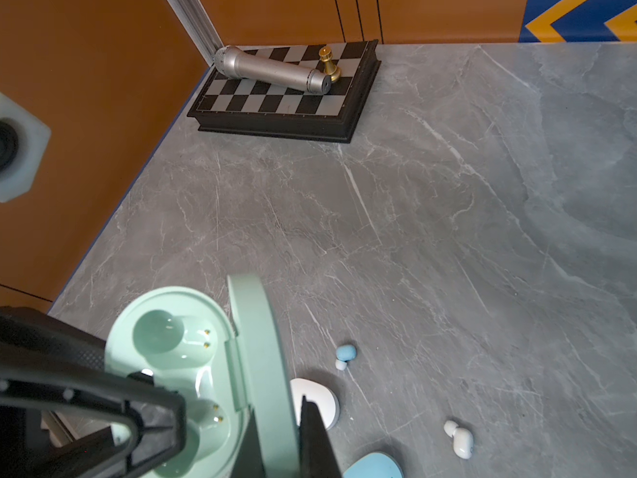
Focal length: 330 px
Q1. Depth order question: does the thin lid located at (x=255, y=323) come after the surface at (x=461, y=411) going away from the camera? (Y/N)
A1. N.

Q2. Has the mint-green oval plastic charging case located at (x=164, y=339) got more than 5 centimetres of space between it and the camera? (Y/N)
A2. Y.

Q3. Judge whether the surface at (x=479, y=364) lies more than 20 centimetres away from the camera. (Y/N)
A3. Y.

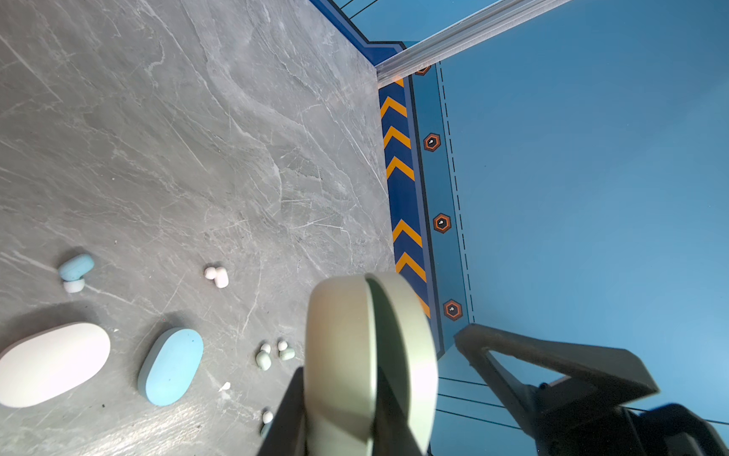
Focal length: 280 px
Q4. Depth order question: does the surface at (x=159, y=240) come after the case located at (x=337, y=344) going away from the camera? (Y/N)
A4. Y.

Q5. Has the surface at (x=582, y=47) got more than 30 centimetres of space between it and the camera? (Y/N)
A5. Y.

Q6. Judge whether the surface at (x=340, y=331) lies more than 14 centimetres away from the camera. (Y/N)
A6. N.

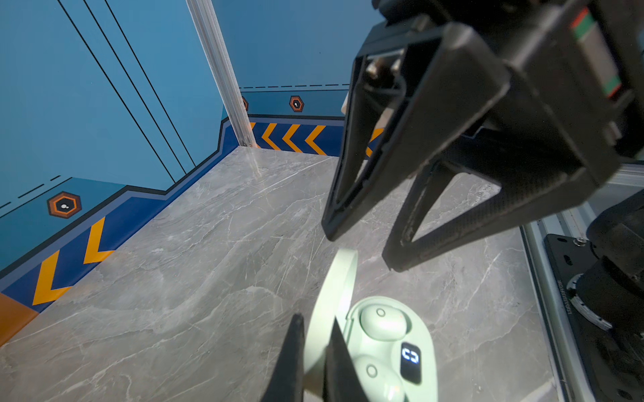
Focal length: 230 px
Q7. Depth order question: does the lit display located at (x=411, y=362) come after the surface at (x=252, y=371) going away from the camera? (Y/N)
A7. N.

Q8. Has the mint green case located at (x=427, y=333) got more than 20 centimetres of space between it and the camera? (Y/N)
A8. N.

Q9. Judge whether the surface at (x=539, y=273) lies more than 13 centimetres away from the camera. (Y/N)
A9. Y.

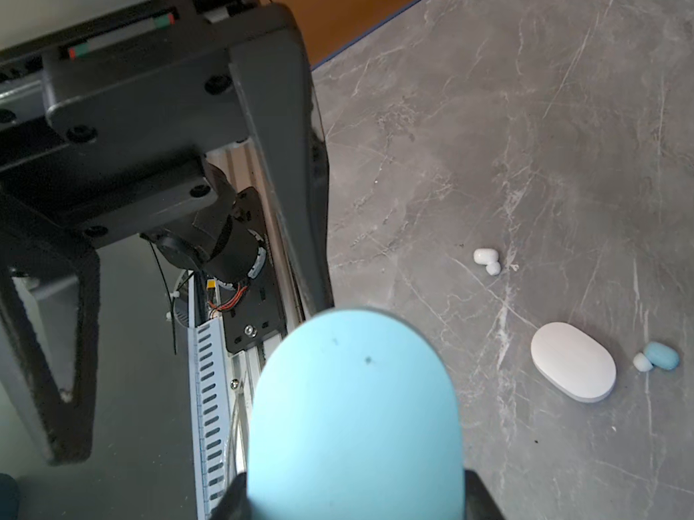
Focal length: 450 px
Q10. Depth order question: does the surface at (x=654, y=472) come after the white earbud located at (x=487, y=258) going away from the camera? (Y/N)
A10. N.

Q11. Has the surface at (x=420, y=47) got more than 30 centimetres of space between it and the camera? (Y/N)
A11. Y.

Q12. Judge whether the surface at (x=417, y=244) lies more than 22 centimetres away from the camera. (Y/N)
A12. Y.

